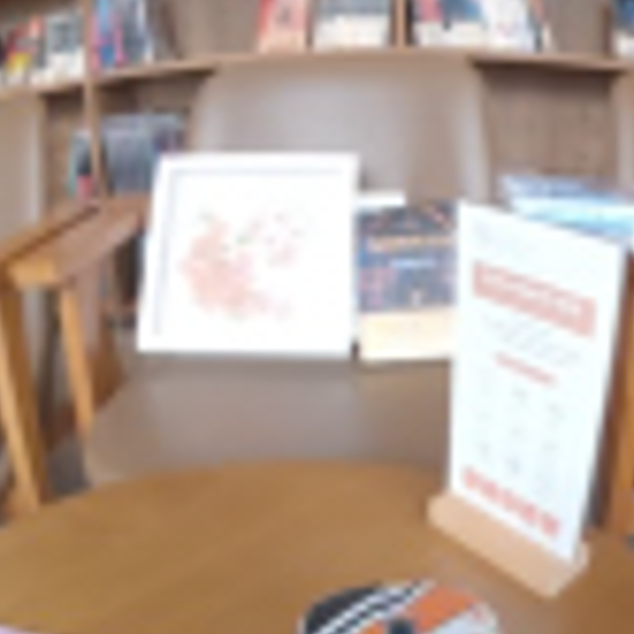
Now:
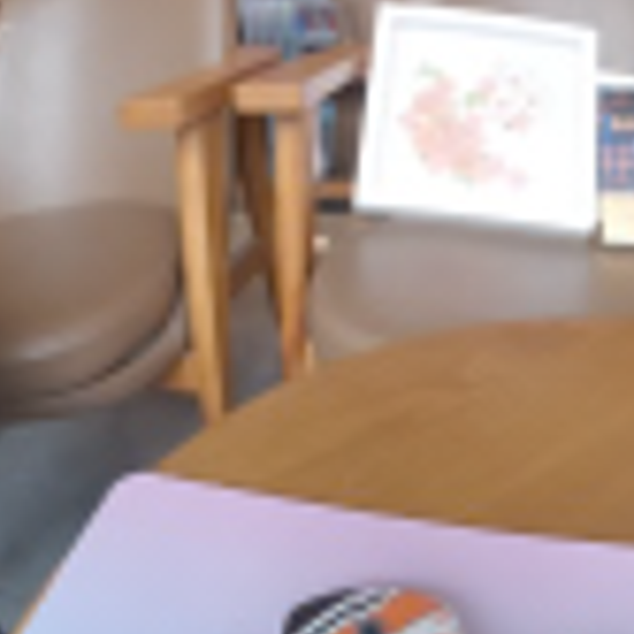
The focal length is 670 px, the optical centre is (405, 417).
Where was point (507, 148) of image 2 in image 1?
[273, 283]
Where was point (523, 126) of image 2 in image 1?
[287, 259]
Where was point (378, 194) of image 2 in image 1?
[158, 339]
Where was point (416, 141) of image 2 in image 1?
[193, 285]
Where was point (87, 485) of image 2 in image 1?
out of view
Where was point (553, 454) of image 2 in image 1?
[142, 588]
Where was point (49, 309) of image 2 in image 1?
out of view
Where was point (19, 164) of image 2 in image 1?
out of view
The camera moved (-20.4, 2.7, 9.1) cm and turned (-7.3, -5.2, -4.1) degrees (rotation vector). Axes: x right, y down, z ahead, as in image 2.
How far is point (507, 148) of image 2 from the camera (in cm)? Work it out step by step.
In image 1: (273, 283)
Lens distortion: too large to triangulate
Estimated depth ≈ 75.9 cm
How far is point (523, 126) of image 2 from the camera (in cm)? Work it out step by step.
In image 1: (287, 259)
Lens distortion: too large to triangulate
Estimated depth ≈ 75.6 cm
